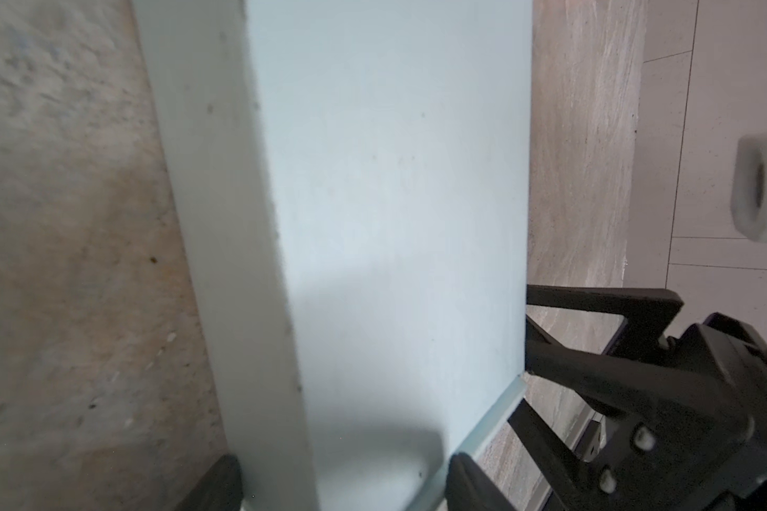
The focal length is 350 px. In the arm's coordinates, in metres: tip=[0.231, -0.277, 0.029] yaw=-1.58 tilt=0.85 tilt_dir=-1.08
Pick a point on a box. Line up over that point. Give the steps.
Box: pixel (391, 180)
Spot straight below the gripper: (340, 474)
Gap right in the image ~ -0.003 m
Gap up in the image ~ 0.070 m
Image right, in the arm's axes = (cos(yaw), sin(yaw)) = (cos(-1.58), sin(-1.58)) = (-0.009, -1.000)
Image up, in the arm's axes = (-sin(yaw), cos(yaw)) = (1.000, -0.009)
Move = gap right * image right + gap up * image up = -0.003 * (-0.009, -1.000) + 0.070 * (1.000, -0.009) = (0.070, 0.002) m
Target = tip + move = (0.231, -0.277) + (0.070, 0.002) = (0.301, -0.275) m
Distance to move = sqrt(0.070**2 + 0.002**2) = 0.070 m
Already lined up (within 0.02 m)? 0.070 >= 0.02, so no
